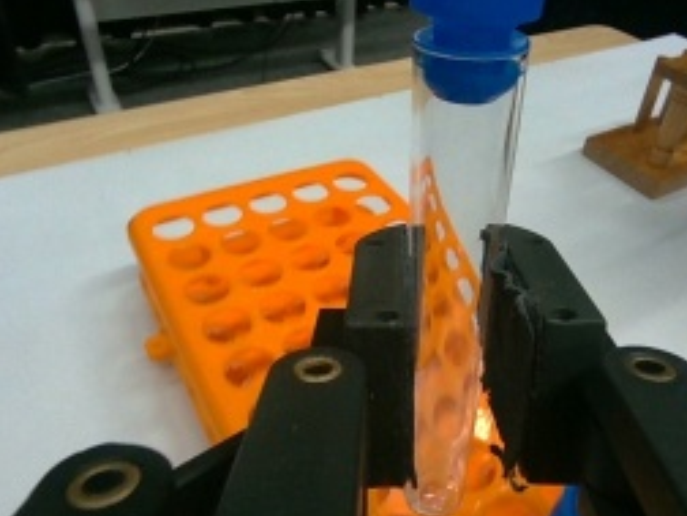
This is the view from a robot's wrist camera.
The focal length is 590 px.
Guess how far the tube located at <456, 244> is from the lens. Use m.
0.080
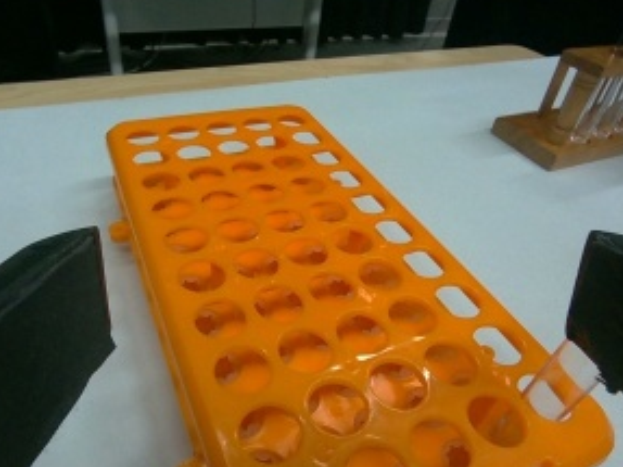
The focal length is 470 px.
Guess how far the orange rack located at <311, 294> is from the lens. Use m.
0.184
